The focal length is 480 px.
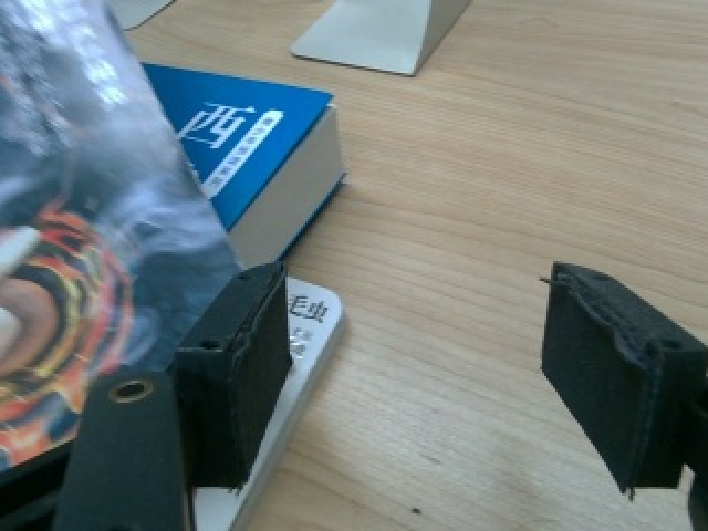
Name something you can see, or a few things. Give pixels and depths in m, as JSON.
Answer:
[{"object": "white booklet", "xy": [313, 321], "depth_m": 0.164}, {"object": "blue book", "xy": [242, 133], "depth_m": 0.173}]

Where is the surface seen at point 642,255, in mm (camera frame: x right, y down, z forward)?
(105, -4, 170)

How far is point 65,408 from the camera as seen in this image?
129 mm

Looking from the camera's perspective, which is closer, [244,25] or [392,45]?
[392,45]

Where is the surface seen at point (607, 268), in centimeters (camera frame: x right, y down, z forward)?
(9.1, 0.1, 16.9)

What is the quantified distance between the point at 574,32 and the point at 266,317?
0.264 meters

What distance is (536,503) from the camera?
0.131 m

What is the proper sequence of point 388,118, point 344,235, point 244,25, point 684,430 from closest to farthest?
point 684,430 < point 344,235 < point 388,118 < point 244,25

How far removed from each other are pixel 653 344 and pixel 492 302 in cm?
10.4

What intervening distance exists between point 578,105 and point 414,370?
15.3 centimetres

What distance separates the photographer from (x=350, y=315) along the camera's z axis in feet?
0.578

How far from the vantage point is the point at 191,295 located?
0.135m

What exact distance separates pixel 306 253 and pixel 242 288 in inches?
4.70

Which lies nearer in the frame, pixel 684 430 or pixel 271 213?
pixel 684 430

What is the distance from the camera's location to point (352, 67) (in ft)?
0.884

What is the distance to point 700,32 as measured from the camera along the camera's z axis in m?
0.239

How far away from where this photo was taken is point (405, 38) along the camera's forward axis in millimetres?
273

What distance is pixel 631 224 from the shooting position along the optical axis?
0.178 meters
